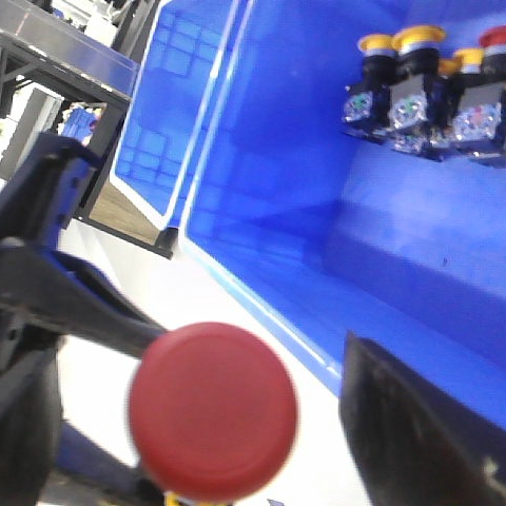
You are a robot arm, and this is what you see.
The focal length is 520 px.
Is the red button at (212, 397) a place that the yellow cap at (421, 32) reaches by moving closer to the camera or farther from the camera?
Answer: closer
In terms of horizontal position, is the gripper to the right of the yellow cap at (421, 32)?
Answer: no
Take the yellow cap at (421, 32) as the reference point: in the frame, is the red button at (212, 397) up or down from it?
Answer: down
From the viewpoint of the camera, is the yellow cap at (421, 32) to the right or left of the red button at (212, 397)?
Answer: right
